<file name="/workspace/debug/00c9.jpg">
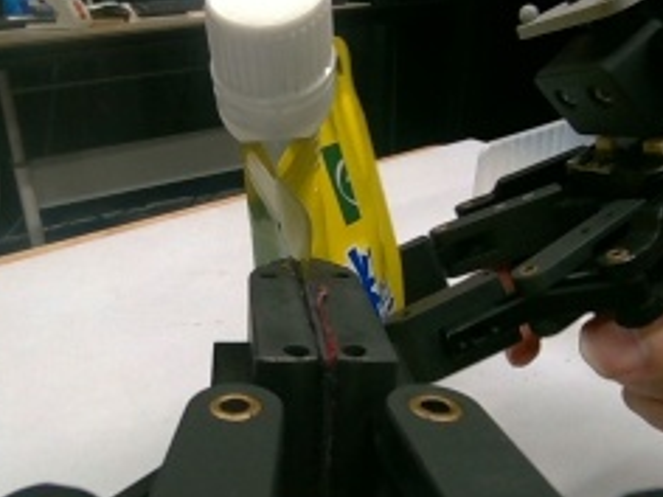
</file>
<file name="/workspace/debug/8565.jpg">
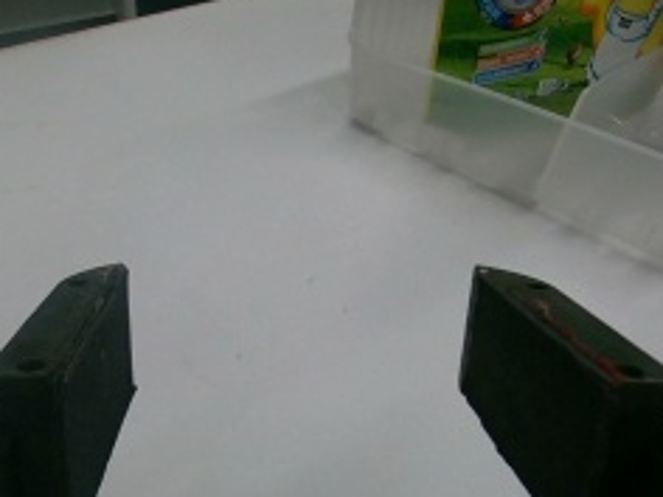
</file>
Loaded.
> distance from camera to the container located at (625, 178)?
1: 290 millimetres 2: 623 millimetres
1
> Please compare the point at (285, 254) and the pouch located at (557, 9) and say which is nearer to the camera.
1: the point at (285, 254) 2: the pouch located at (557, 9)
1
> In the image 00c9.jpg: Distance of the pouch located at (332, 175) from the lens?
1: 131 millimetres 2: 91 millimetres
1
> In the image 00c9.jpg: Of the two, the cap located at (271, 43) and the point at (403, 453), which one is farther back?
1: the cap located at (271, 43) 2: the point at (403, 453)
1
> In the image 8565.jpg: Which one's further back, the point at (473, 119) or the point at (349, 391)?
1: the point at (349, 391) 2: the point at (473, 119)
2
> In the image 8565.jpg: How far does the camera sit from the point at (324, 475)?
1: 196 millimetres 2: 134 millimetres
1
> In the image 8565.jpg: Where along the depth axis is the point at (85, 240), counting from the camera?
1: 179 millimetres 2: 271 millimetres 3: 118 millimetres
2
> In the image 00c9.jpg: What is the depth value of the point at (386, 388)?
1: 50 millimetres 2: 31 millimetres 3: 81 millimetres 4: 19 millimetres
3
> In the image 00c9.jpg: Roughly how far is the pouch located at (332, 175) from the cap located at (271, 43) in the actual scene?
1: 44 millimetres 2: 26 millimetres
1
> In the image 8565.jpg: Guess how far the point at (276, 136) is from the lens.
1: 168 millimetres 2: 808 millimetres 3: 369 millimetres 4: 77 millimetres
3
